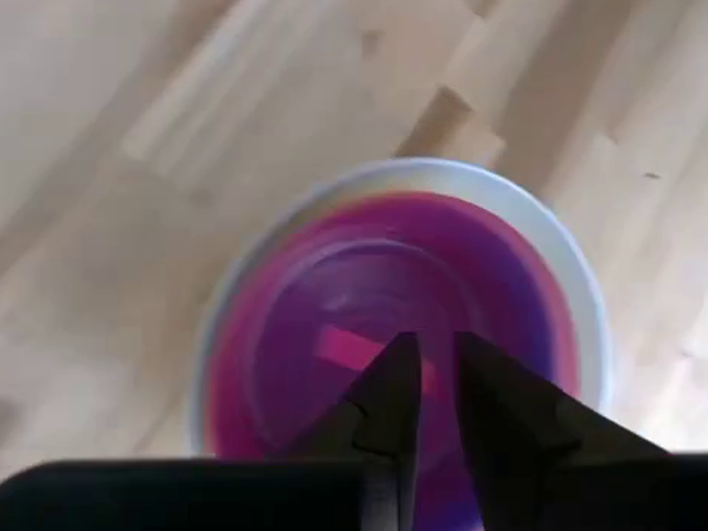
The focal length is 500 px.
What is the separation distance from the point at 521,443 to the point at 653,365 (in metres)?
0.273

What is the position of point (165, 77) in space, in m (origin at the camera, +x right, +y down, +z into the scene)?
(-0.071, -0.072, 0.193)

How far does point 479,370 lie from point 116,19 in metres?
0.185

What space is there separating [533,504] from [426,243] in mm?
123

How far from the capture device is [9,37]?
177 millimetres

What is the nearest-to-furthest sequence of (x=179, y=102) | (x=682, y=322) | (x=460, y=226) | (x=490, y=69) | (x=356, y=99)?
(x=460, y=226) → (x=179, y=102) → (x=356, y=99) → (x=490, y=69) → (x=682, y=322)

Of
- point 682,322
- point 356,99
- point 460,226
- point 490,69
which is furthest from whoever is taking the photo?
point 682,322

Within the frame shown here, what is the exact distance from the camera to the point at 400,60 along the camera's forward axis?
0.225 metres

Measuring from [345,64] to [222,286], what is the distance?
108mm

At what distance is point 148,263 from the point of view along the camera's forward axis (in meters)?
0.193

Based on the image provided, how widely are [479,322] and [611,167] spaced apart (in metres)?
0.151

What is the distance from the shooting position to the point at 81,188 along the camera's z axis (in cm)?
18.5

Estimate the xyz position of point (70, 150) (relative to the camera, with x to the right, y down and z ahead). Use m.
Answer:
(-0.100, -0.041, 0.184)

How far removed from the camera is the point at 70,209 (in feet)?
0.604

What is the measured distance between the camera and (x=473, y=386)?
84 millimetres

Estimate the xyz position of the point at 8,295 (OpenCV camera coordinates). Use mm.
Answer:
(-118, 10, 179)

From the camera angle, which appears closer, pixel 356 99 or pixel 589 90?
pixel 356 99

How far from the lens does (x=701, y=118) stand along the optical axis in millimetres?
294

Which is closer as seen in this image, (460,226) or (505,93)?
(460,226)

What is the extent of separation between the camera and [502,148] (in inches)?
9.62

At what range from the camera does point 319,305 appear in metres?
0.181

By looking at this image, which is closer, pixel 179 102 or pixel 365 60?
pixel 179 102

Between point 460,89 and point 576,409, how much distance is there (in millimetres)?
200
